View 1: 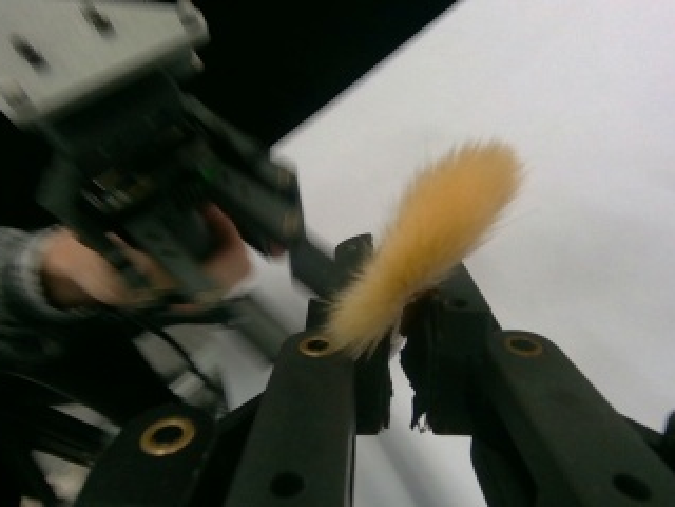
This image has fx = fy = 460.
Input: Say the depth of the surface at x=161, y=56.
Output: That's 0.167 m.
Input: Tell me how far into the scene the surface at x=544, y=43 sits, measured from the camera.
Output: Looks like 0.370 m.
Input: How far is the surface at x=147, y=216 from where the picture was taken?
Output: 0.185 m.
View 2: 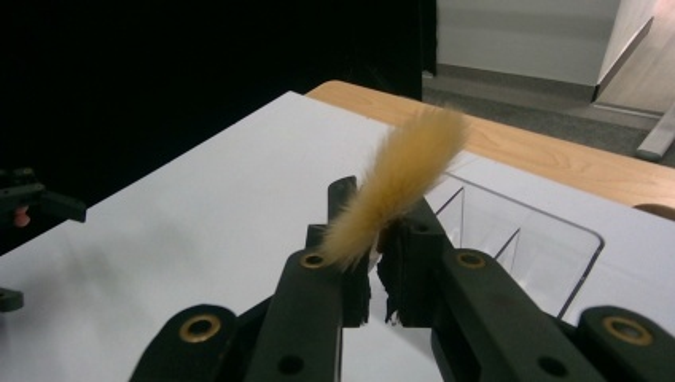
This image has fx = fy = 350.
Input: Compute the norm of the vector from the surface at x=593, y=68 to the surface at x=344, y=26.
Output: Somewhere around 1.053 m.
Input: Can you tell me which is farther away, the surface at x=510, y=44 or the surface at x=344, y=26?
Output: Looks like the surface at x=510, y=44.
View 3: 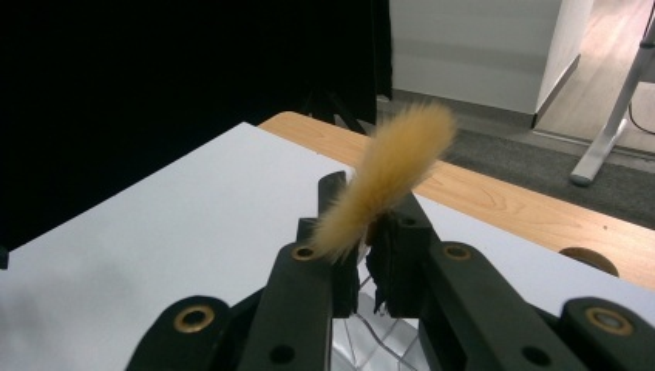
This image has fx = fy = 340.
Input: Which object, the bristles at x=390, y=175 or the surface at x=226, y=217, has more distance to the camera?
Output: The surface at x=226, y=217.
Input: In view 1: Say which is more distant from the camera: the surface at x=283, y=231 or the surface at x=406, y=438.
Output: The surface at x=406, y=438, by depth.
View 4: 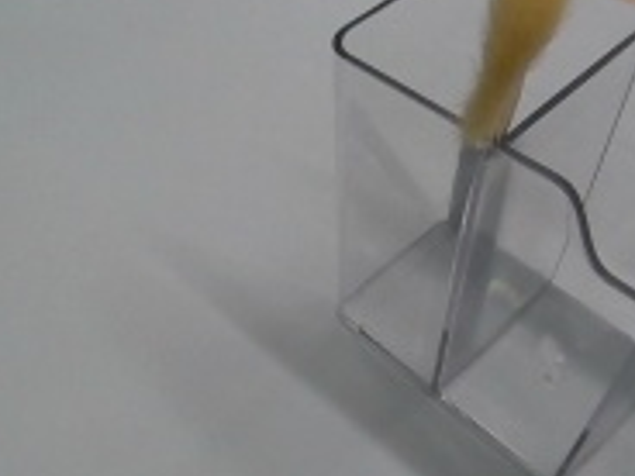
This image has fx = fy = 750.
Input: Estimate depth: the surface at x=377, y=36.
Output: Roughly 0.172 m from the viewpoint.
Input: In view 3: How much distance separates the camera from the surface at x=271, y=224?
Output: That's 0.409 m.
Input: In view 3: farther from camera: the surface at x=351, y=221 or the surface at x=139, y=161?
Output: It would be the surface at x=139, y=161.
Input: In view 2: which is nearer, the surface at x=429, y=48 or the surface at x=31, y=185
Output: The nearer one is the surface at x=31, y=185.
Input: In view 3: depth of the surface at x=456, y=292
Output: Its depth is about 0.060 m.
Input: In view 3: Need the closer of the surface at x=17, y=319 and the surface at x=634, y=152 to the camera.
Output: The surface at x=17, y=319 is closer to the camera.
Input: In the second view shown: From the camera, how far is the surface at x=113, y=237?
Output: It's roughly 0.431 m from the lens.
